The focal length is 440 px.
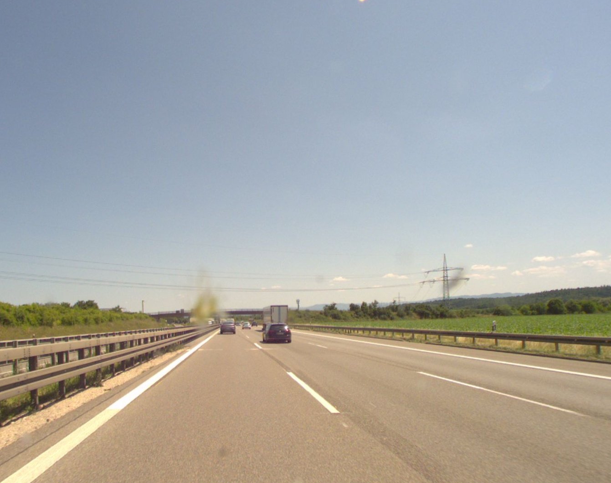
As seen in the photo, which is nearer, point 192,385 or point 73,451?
point 73,451

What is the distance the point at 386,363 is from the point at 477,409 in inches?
306

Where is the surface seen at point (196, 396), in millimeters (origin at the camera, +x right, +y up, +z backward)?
(-2213, -3040, -8313)

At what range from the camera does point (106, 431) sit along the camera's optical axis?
549 centimetres

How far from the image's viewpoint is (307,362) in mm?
15951

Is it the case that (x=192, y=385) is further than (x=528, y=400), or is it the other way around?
(x=192, y=385)

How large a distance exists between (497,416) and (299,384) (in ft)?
14.5

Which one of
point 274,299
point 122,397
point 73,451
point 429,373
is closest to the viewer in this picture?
point 73,451

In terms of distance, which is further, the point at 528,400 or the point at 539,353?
the point at 539,353

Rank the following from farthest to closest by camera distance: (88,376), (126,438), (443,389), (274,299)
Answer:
(274,299)
(88,376)
(443,389)
(126,438)

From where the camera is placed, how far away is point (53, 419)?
20.4ft

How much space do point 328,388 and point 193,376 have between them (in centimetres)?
406

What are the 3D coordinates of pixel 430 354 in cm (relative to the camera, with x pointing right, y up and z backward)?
(504, -470, -1907)

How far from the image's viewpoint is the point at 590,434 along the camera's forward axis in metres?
6.04

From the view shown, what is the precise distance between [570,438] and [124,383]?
883 centimetres

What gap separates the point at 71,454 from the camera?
439cm

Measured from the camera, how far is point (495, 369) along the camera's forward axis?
13576 millimetres

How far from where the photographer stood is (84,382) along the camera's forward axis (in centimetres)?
977

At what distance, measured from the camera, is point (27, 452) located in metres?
4.37

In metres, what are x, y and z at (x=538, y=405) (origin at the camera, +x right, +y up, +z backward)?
(3.88, -2.79, -7.98)

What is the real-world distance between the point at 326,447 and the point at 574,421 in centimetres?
399

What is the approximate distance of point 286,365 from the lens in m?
14.6

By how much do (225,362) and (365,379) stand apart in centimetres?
649
